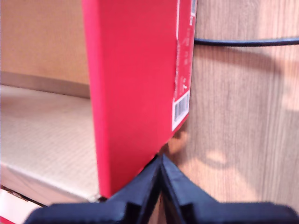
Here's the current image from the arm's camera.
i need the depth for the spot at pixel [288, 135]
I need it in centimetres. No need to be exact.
16

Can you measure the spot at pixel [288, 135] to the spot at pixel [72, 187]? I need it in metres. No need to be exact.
0.15

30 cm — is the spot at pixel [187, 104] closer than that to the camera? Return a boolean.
True

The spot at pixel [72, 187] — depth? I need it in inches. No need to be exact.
4

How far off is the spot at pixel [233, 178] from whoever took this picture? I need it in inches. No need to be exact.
7

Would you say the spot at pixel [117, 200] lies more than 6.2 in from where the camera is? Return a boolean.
False

